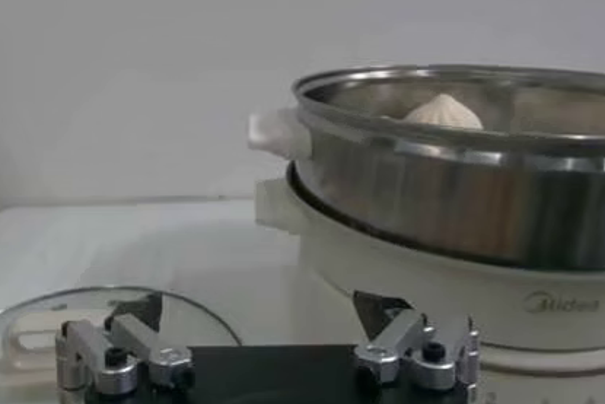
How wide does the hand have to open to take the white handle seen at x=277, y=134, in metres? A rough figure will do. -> 0.04
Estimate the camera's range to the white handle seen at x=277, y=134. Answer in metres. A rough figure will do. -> 0.34
